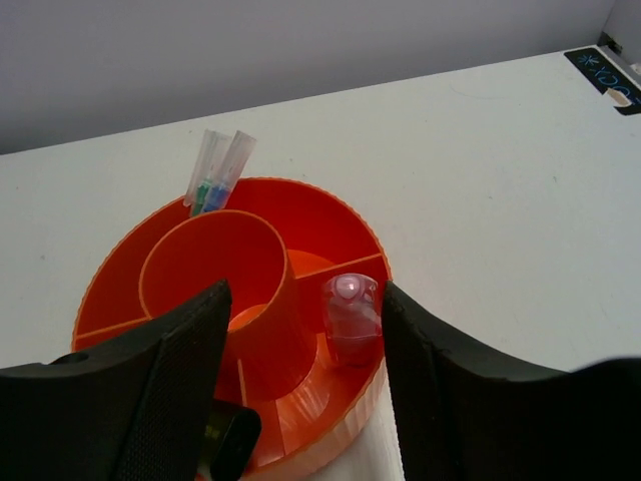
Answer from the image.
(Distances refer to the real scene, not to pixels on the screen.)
the point at 4,258 to the point at 182,377 dist	339 mm
the point at 182,377-to-point at 441,303 depth gap	170 mm
estimated depth of the point at 4,258	338 mm
the point at 345,135 depth estimate	379 mm
nearest to cam (the point at 222,141|the point at 533,53)	The point at 222,141
direct distance the point at 222,141–the point at 363,176	160 mm
lens-to-point at 363,176 distance	345 mm
